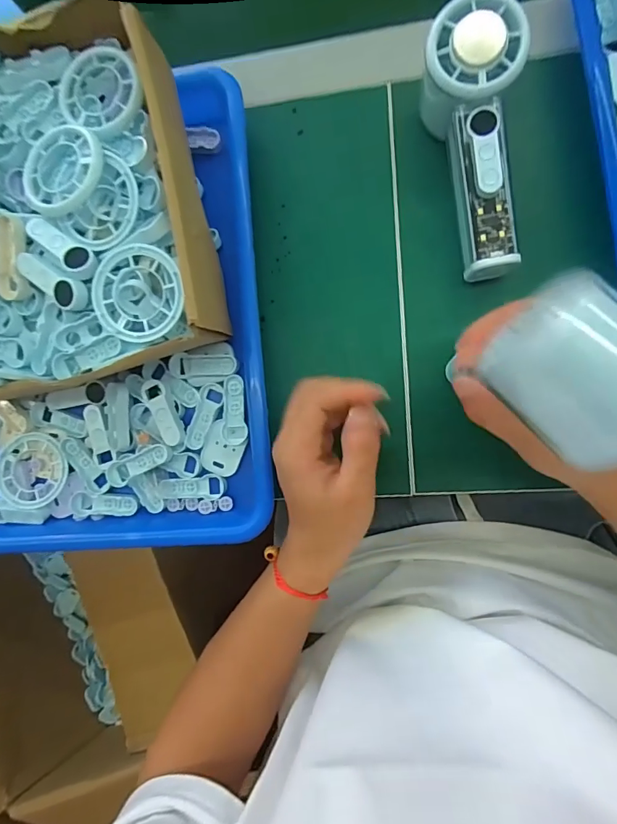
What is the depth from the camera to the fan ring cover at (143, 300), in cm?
26.7
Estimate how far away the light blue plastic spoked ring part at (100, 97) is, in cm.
27.1
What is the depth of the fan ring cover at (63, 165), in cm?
26.5
